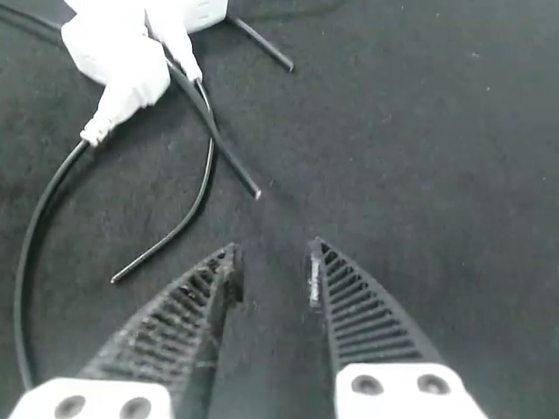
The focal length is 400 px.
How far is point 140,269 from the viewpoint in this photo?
0.580 ft

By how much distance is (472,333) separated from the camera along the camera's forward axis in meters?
0.190

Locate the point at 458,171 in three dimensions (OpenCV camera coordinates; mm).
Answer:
(101, -22, 227)

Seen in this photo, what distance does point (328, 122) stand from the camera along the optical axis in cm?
22.7

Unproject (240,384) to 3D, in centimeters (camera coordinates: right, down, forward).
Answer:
(-1.6, 7.2, 16.6)

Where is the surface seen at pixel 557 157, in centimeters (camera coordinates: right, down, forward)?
(16.8, -3.2, 24.2)

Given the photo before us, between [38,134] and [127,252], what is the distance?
0.077 m

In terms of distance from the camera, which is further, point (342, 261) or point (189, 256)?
point (189, 256)

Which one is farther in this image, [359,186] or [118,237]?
[359,186]

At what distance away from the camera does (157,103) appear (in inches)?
8.37

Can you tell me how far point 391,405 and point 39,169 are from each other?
18.4cm

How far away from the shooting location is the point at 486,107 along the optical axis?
250 millimetres

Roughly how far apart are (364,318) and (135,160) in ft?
0.476

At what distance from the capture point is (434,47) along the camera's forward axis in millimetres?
265

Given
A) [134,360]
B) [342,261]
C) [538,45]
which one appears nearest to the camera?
[134,360]

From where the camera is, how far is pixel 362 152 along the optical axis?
222 mm

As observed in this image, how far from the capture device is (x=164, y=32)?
0.211 metres

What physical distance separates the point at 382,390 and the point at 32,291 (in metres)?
0.152

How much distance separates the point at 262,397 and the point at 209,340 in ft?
0.269

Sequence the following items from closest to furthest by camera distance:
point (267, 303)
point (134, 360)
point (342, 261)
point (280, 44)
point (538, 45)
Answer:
point (134, 360), point (342, 261), point (267, 303), point (280, 44), point (538, 45)

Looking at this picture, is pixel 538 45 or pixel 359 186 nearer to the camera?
pixel 359 186

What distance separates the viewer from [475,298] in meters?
0.197

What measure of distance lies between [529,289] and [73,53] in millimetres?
260
